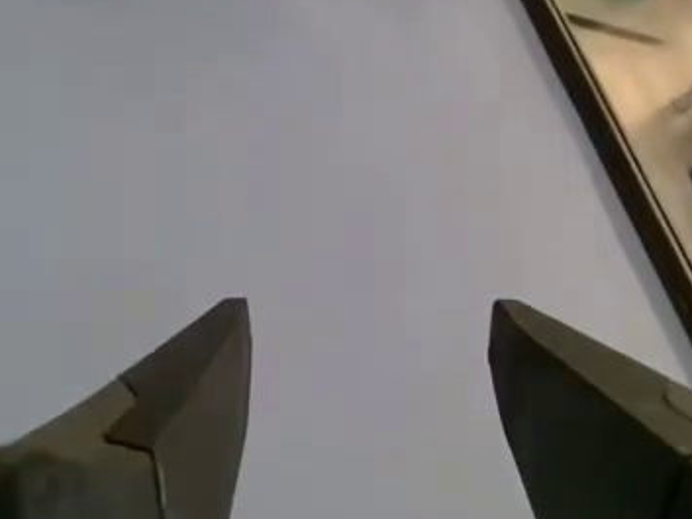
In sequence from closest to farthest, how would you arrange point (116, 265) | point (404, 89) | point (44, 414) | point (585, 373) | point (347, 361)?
point (585, 373) < point (44, 414) < point (116, 265) < point (347, 361) < point (404, 89)

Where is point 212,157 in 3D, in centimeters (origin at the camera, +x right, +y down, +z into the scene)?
(-6.0, -4.6, 28.4)

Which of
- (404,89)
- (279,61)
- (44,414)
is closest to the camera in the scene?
(44,414)

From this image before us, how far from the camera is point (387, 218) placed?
0.33m

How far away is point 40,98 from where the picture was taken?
24.8cm

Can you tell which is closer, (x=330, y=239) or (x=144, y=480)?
(x=144, y=480)

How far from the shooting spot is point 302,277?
284 millimetres

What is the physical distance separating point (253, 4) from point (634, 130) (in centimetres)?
259.9

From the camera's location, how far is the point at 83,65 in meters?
0.27

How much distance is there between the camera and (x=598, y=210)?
0.45 m

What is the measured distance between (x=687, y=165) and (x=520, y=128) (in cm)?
267.7

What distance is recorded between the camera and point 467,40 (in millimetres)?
453

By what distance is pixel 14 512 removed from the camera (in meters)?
0.04

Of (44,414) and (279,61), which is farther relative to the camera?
(279,61)

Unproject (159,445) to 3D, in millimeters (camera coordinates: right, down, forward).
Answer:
(-18, 18, 61)

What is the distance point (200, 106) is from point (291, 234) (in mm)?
73

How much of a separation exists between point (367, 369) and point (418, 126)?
6.38 inches

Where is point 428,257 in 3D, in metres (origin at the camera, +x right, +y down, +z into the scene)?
(0.042, -0.001, 0.335)

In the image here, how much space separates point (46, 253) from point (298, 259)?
107 millimetres

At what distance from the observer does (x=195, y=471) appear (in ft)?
0.23

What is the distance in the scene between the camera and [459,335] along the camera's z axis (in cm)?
32.3

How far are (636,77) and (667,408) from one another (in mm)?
3173

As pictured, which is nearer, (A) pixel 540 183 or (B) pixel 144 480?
(B) pixel 144 480
